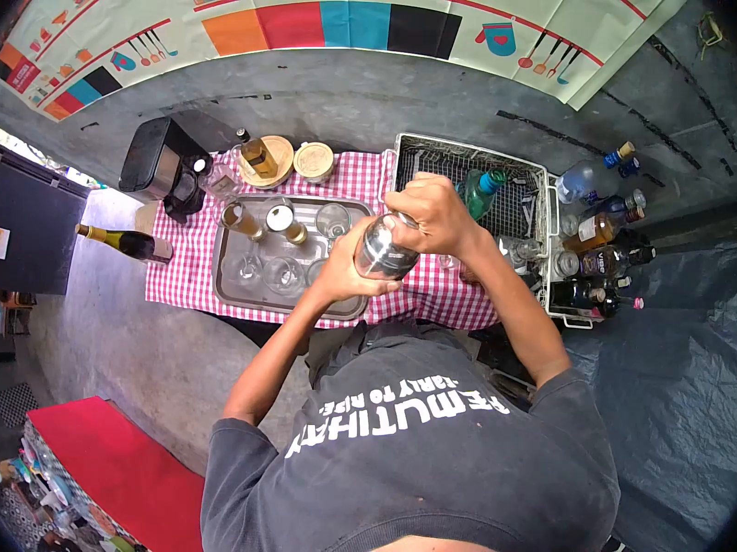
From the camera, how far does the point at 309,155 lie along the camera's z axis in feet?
2.161

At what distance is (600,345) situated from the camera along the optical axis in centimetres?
65.2

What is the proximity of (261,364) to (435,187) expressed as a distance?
1.049 feet

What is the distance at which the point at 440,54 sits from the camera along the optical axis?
360 millimetres

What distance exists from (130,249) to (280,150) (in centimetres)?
49.6

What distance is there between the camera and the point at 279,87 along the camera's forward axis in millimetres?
492

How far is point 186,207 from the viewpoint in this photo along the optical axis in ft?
2.243

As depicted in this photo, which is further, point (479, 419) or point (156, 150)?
point (156, 150)

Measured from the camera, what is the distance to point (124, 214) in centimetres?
135.3

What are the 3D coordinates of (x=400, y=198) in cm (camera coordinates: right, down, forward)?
(3.4, -8.2, 29.4)

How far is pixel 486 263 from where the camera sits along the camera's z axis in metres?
0.318

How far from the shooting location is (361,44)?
0.361 m

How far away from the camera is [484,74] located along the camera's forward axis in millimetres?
391

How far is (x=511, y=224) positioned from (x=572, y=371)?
49.2 cm

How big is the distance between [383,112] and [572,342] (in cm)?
88.7

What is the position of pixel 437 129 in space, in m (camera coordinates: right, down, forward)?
(0.165, -0.348, 0.596)

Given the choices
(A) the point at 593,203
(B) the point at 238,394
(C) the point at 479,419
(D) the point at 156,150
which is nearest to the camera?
(C) the point at 479,419

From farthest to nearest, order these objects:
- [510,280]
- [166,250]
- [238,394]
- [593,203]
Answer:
[166,250] → [593,203] → [238,394] → [510,280]

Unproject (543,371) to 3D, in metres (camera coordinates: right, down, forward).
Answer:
(0.245, 0.133, 0.325)

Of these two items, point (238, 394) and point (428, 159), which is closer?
point (238, 394)

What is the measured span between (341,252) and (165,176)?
517 millimetres

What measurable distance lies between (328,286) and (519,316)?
25.8cm

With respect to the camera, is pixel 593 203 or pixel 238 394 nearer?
pixel 238 394
